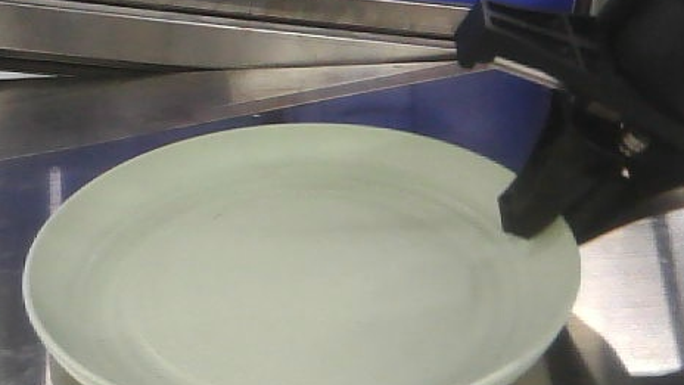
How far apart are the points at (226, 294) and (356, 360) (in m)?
0.068
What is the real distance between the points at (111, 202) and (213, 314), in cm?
9.4
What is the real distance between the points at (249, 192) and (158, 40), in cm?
26.1
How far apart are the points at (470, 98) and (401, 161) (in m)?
0.373
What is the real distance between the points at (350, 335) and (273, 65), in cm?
38.4
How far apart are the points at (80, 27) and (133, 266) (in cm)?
32.6
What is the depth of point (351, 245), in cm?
34.6
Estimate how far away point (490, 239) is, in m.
0.342
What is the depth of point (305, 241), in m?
0.348
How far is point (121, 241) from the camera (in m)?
0.349
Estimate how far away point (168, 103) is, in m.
0.637
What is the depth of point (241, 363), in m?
0.272
